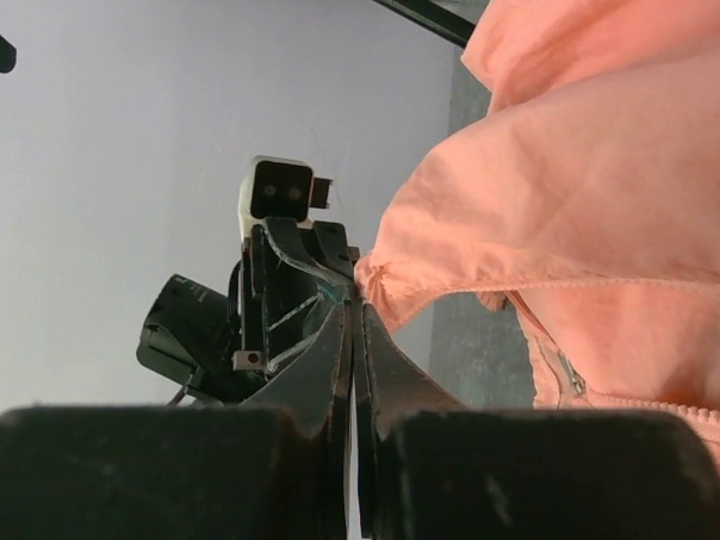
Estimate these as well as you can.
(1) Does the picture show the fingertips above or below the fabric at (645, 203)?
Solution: below
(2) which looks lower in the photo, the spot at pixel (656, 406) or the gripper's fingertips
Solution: the spot at pixel (656, 406)
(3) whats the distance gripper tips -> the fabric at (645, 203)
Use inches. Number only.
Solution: 3.3
